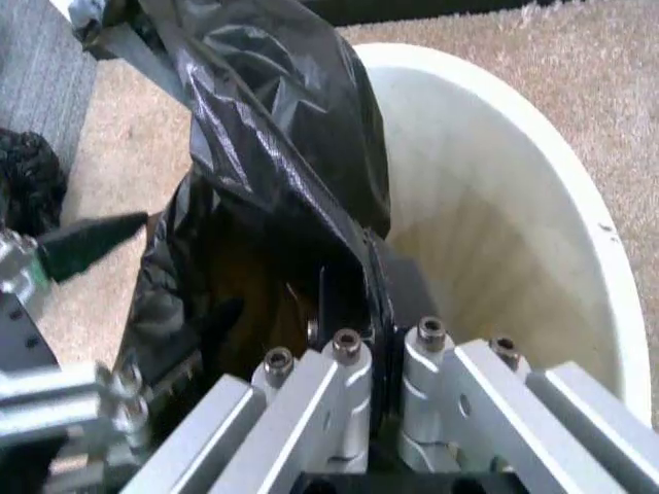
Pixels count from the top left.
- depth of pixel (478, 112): 193 millimetres.
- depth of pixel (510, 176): 197 millimetres.
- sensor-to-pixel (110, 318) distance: 524 millimetres.
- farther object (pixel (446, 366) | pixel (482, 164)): Pixel (482, 164).
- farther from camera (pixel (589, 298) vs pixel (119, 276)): Pixel (119, 276).
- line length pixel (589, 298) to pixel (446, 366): 129 millimetres.
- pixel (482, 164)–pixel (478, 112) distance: 29 millimetres.
